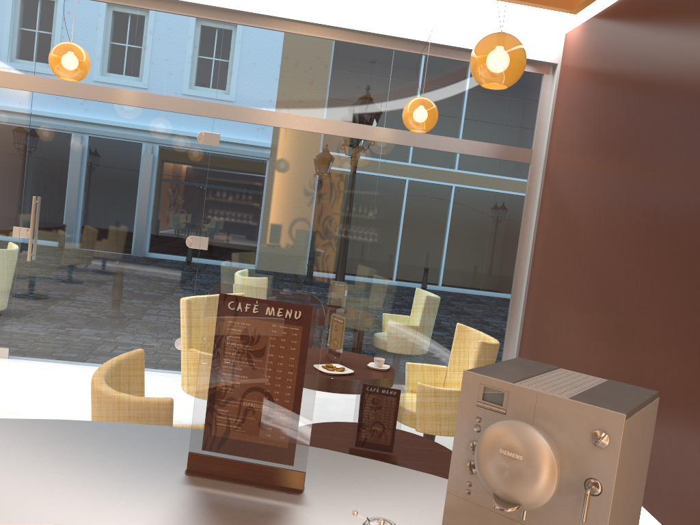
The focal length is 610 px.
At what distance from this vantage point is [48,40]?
18.2ft

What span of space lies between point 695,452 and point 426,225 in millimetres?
3258

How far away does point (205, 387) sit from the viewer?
129cm

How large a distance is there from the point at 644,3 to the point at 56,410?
545 centimetres

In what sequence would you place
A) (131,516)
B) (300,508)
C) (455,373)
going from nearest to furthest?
(131,516) < (300,508) < (455,373)

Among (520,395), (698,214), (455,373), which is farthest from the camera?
(455,373)

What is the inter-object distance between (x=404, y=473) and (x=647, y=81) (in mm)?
4131

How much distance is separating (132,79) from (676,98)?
179 inches

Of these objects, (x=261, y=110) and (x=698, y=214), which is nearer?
(x=698, y=214)

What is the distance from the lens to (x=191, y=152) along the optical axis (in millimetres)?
5768

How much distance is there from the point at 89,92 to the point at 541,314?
472 centimetres

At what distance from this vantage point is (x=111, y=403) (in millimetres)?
2076

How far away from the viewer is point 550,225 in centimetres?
584

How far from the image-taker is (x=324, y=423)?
2.98 meters

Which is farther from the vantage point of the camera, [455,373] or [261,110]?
[261,110]

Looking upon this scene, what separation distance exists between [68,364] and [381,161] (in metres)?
3.59

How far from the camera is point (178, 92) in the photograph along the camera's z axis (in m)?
5.71

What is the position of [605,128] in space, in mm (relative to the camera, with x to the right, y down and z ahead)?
(2120, -1110, 5034)

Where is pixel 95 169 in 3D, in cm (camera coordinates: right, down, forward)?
(-238, -87, 568)

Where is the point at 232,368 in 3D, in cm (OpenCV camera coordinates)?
(-25, 23, 128)

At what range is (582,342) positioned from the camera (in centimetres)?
499

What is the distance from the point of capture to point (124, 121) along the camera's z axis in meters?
5.67

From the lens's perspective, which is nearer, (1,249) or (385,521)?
(385,521)
